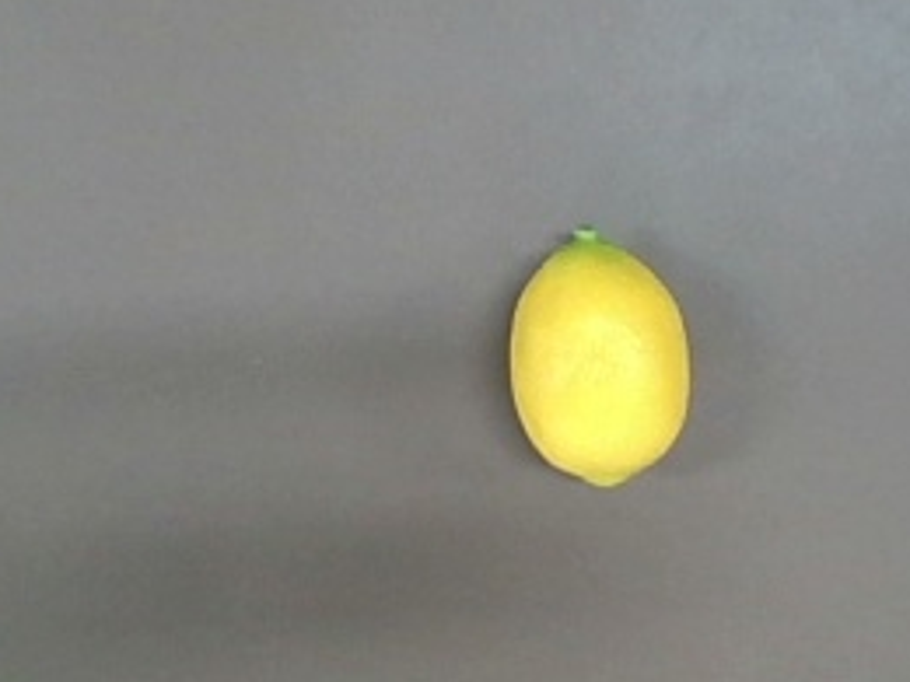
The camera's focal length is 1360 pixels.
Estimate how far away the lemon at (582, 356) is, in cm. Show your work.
Actual size: about 6.4 cm
Opposite edges: (512, 356), (687, 356)
Size in pixels = 687 - 512 = 175 px
Distance from the camera = focal length * actual size / size in pixels = 1360 * 6.4 / 175 = 49.7 cm
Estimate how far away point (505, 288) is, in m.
0.537
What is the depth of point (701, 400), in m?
0.545
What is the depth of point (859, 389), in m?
0.544
